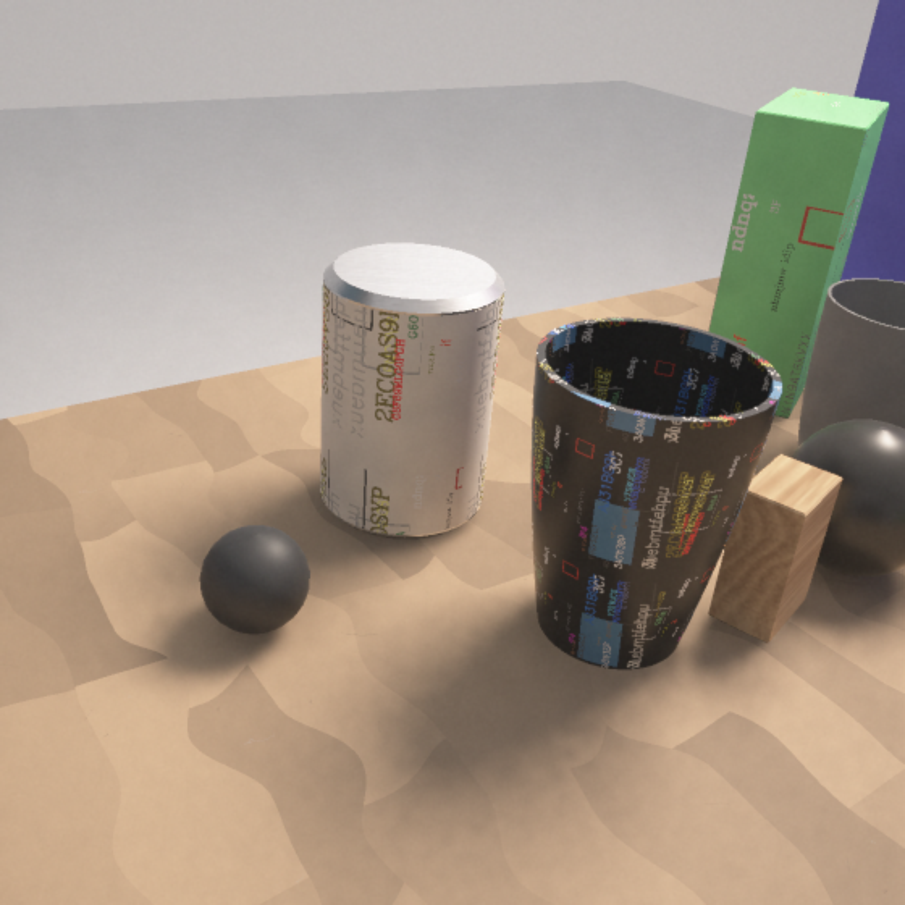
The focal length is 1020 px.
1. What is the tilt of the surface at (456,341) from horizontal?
90°
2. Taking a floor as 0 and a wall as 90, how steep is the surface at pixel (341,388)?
90°
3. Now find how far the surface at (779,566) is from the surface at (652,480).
8.9 cm
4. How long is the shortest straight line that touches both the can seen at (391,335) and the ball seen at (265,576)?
4.9 cm
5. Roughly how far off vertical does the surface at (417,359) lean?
0°
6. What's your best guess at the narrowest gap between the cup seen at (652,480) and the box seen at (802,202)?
18.4 cm
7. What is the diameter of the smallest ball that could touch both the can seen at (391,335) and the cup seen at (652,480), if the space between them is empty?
3.9 cm
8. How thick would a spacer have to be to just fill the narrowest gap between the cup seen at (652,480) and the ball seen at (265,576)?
8.4 cm
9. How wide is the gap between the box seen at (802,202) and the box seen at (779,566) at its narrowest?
16.4 cm
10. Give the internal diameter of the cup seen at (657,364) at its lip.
7.7 cm
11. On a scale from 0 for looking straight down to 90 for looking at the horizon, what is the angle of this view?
60°
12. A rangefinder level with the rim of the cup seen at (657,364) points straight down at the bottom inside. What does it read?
10.5 cm
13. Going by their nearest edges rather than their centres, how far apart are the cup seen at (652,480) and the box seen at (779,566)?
0.4 cm
